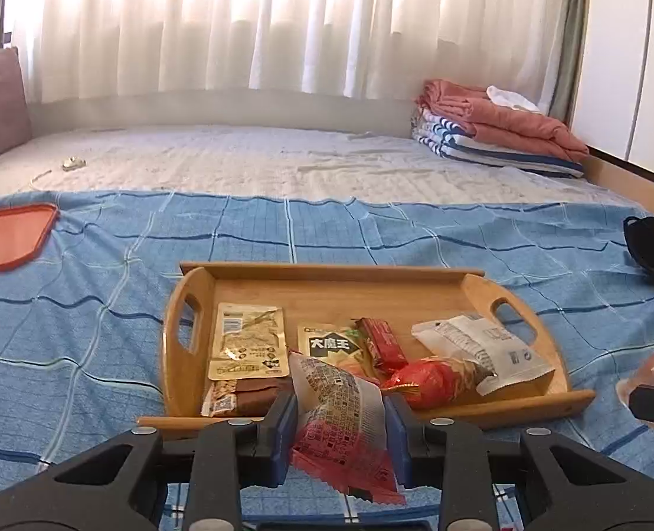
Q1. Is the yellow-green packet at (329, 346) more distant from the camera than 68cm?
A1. no

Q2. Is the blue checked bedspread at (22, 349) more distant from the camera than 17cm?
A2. yes

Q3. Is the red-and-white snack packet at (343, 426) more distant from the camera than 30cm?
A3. no

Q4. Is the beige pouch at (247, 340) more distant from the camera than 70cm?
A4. no

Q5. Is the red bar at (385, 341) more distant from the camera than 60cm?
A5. no

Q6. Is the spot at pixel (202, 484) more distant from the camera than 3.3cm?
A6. yes

